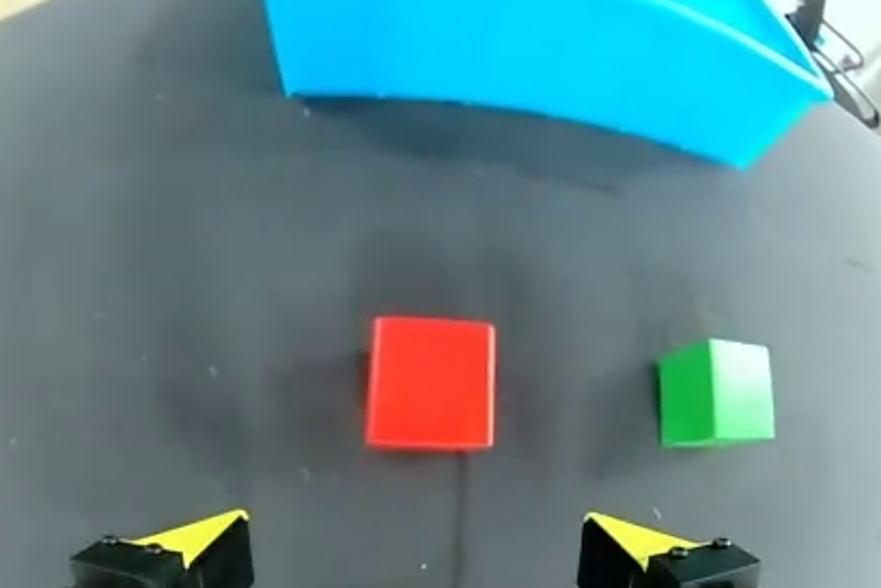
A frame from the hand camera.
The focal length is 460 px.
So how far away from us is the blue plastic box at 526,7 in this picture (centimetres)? 11.1 centimetres.
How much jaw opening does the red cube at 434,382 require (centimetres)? About 3.0 centimetres.
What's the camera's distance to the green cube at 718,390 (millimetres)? The green cube at 718,390 sits about 112 millimetres away.
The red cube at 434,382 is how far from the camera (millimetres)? About 105 millimetres from the camera.
